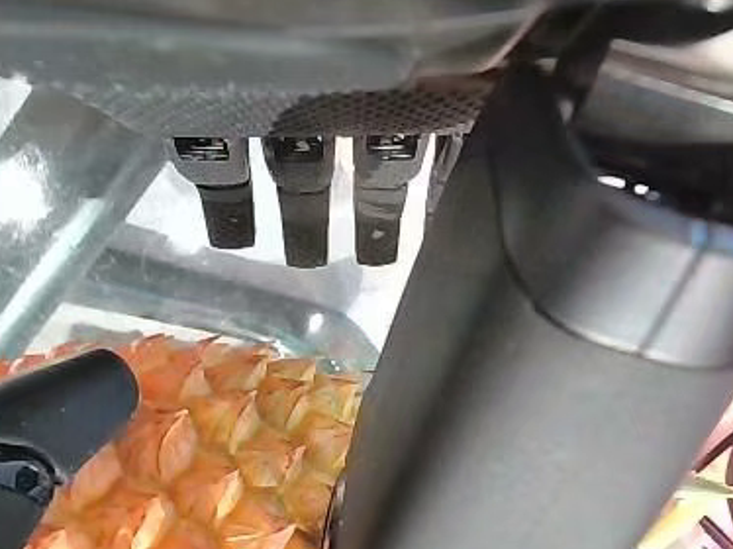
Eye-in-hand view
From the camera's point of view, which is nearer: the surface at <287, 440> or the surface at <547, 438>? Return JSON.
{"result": "surface at <547, 438>"}

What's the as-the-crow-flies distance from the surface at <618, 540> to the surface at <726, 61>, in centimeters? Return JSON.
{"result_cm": 4.7}

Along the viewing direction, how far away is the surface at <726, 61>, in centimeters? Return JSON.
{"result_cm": 5.2}

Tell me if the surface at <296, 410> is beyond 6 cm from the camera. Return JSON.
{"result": true}

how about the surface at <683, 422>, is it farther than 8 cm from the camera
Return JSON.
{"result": false}

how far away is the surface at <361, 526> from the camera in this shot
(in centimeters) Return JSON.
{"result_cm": 7.4}

